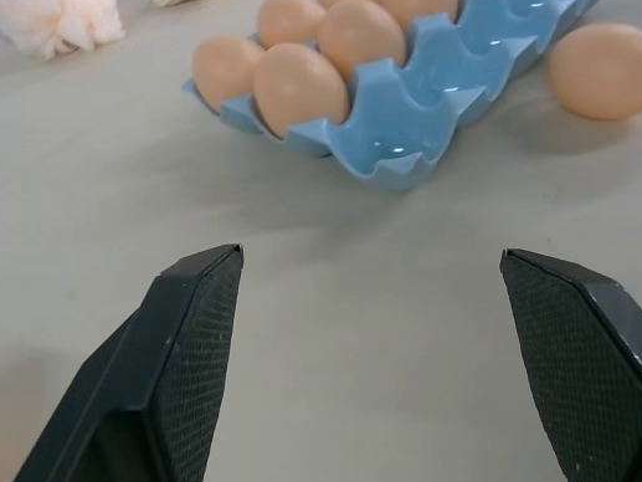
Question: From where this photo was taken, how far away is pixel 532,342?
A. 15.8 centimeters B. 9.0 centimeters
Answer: B

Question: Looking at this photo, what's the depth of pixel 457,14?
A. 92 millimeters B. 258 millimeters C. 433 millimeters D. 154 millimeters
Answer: B

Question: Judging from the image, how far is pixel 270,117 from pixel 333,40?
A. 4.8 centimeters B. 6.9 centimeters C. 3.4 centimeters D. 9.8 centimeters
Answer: A

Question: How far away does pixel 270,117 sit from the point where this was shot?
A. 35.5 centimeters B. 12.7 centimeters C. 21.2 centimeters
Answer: C

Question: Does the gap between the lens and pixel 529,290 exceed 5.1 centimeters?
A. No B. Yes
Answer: B

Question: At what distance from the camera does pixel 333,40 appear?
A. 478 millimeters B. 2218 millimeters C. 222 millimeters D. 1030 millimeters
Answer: C

